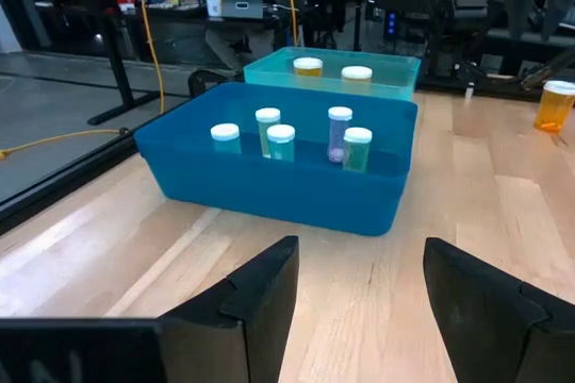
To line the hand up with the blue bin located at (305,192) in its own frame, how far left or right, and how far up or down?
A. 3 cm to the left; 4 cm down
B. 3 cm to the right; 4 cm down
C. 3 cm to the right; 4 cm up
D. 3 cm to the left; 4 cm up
A
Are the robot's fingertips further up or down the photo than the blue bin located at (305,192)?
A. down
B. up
A
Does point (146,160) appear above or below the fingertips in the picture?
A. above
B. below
A
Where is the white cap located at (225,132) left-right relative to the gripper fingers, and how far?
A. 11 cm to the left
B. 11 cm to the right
A
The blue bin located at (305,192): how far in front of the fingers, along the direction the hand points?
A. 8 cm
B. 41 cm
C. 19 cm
C
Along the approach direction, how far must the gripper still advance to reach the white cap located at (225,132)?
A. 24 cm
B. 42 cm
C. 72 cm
A
